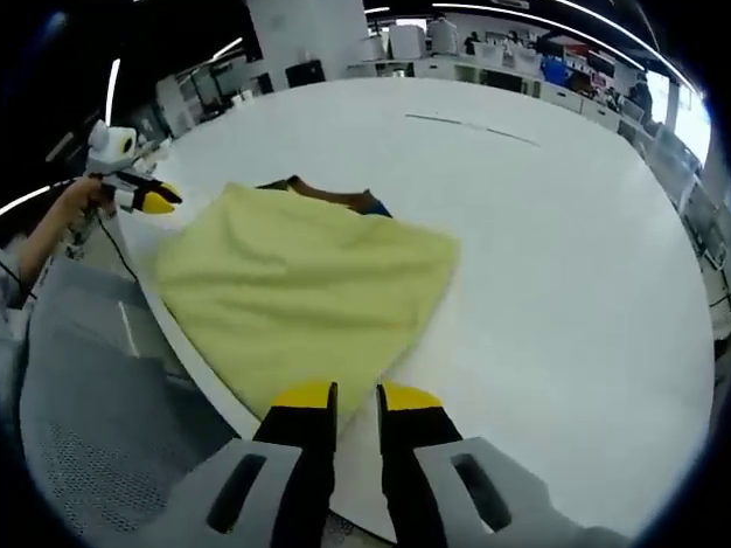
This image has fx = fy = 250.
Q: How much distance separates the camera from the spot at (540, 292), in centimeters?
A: Maybe 17 cm.
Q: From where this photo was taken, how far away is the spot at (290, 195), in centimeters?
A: 30 cm, roughly.
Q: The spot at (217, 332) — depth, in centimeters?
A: It's about 18 cm away.
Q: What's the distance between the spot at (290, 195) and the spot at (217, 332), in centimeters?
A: It's about 19 cm.
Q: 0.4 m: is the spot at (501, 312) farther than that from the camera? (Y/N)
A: N
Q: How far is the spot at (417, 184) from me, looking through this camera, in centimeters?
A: 28 cm, roughly.
